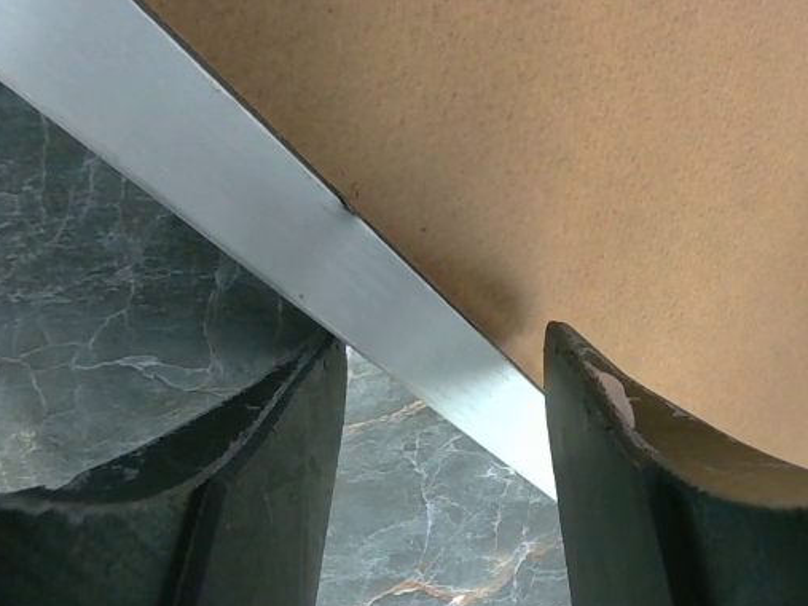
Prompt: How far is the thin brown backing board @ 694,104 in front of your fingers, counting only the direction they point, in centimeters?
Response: around 5.8 cm

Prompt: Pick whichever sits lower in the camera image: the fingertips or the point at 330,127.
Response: the fingertips

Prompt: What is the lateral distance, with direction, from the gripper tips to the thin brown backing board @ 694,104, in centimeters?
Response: right by 6.4 cm

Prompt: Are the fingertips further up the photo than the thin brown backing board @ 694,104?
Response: no

